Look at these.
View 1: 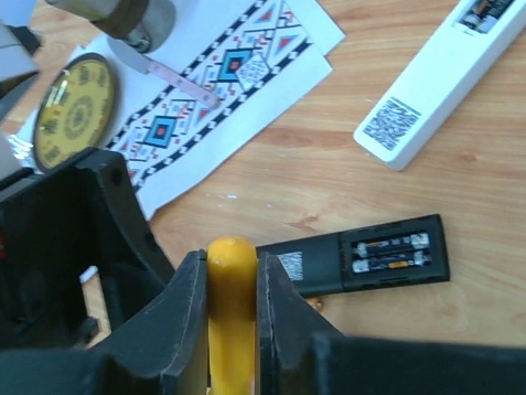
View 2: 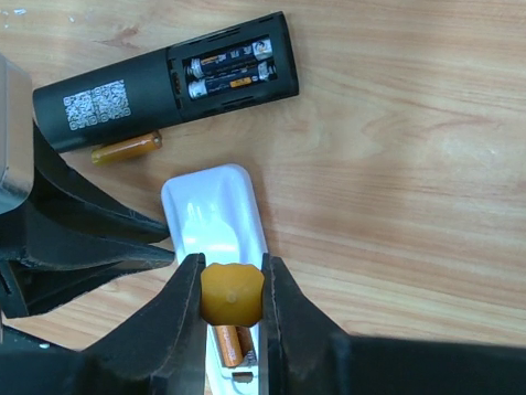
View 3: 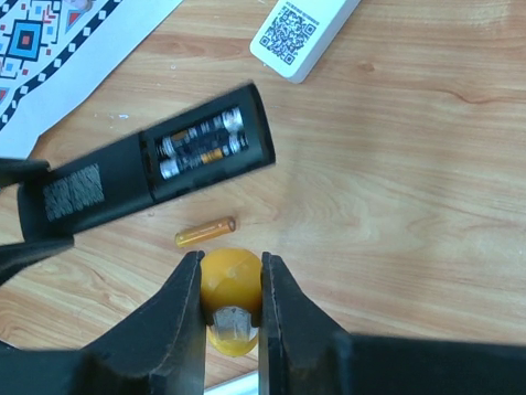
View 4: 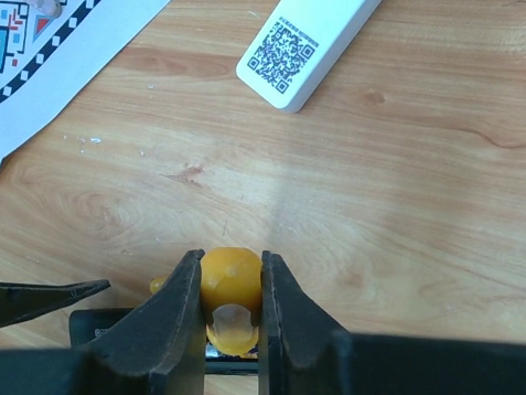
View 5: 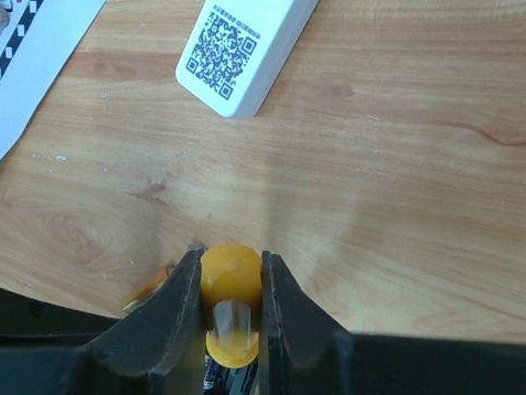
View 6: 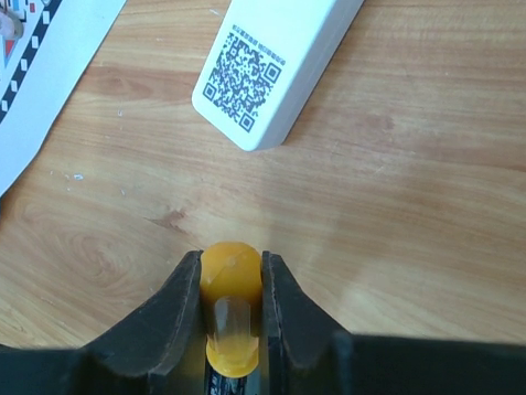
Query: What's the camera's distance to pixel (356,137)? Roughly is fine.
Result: Approx. 7 inches
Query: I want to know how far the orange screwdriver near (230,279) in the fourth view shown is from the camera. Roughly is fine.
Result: Approx. 5 inches
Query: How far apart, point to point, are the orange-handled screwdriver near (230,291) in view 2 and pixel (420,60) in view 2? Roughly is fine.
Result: Approx. 6 inches
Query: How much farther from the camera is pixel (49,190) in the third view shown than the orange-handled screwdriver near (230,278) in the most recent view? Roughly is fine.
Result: 5 inches
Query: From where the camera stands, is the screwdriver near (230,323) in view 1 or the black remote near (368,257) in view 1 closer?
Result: The screwdriver
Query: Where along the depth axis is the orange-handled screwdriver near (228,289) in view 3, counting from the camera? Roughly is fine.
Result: Approx. 5 inches
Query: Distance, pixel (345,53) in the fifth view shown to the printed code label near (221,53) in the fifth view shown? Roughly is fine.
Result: Approx. 2 inches
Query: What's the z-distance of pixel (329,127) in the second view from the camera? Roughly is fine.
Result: Approx. 9 inches
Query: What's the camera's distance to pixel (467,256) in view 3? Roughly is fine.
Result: Approx. 10 inches
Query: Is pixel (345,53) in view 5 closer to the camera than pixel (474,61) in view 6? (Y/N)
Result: N
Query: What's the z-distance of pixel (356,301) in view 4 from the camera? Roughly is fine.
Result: Approx. 9 inches
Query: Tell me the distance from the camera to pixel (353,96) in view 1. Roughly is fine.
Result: Approx. 14 inches
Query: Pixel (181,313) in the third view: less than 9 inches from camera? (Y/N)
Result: Y
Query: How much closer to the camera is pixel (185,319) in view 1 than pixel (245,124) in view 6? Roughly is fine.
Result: 3 inches
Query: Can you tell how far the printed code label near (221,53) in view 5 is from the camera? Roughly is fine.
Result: Approx. 7 inches
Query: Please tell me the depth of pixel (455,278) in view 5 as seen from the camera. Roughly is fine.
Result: Approx. 7 inches
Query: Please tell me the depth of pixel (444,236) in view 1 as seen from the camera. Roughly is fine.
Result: Approx. 11 inches
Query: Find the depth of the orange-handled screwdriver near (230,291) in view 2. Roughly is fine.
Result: Approx. 5 inches
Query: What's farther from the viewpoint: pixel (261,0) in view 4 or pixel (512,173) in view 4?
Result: Pixel (261,0) in view 4
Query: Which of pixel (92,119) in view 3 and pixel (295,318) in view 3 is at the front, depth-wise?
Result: Pixel (295,318) in view 3
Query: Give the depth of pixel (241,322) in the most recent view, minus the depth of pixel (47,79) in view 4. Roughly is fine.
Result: -8 inches
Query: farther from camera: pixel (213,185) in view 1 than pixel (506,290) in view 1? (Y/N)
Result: Y
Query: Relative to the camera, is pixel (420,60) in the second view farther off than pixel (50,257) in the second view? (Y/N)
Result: Y
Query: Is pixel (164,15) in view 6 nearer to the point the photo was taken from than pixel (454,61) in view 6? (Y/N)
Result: N
